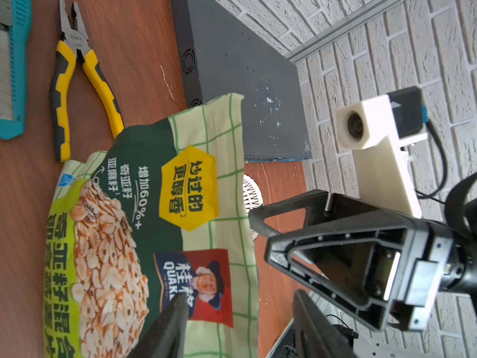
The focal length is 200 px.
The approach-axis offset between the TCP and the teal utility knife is 17.5 cm.
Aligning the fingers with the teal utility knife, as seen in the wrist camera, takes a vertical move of 13.3 cm up.
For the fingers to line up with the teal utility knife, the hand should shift 22.4 cm left.
